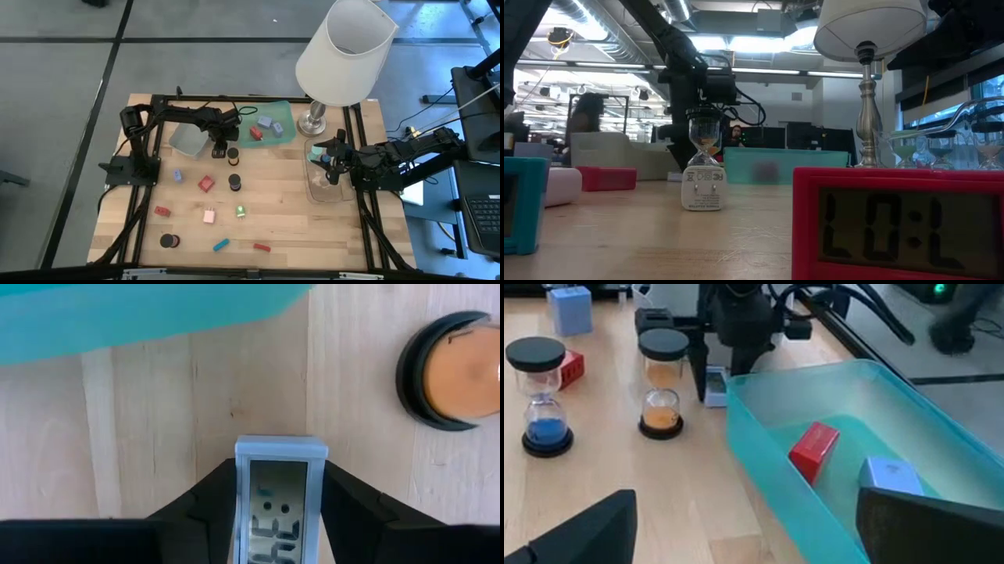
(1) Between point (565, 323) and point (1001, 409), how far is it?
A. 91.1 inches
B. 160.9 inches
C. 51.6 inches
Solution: A
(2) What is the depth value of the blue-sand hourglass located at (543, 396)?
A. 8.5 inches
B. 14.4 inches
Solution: B
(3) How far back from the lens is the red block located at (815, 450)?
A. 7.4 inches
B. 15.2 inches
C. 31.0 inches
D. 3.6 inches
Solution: B
